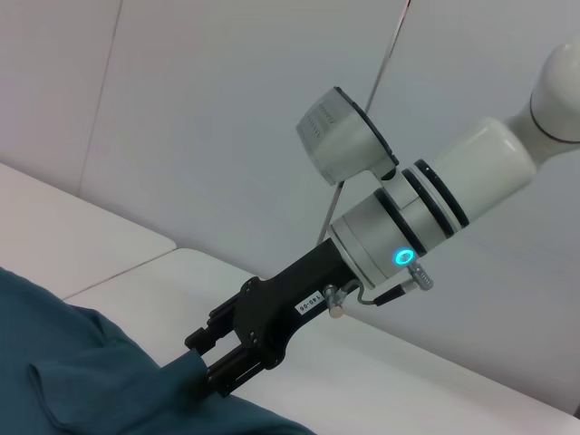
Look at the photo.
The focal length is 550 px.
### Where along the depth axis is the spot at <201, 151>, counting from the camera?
0.796 metres

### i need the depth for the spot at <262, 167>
0.772 metres

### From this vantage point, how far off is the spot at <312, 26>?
0.713 metres

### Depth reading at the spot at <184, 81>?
0.783 metres

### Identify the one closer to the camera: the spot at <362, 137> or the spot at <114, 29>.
the spot at <362, 137>

